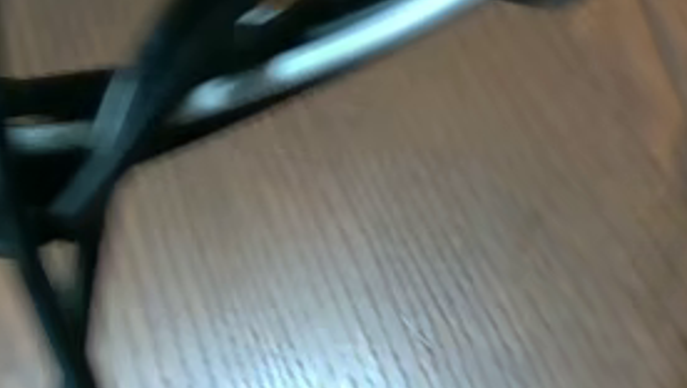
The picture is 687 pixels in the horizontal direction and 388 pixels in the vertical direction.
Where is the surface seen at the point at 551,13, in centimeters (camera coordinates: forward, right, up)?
(22.7, 5.6, 4.8)

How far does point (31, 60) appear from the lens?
31.1 cm

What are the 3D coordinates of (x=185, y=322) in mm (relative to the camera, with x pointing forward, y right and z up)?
(250, -50, -41)

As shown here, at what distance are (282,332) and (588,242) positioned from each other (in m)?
0.090

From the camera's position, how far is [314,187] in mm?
244

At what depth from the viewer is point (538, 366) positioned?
20.3 cm

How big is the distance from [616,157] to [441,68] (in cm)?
5.6

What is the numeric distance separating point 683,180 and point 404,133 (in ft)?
0.248

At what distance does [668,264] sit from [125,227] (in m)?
0.169

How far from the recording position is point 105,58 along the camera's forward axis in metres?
0.295

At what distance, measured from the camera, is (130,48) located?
0.290 m

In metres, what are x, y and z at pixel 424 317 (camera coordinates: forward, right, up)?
(0.219, 0.022, -0.034)

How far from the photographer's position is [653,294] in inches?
7.75

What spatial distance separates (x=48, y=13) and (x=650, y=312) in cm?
24.2

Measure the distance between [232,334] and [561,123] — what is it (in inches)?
4.42

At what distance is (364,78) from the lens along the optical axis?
9.70 inches

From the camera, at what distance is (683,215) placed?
19.9cm

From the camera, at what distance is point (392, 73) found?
0.798 feet
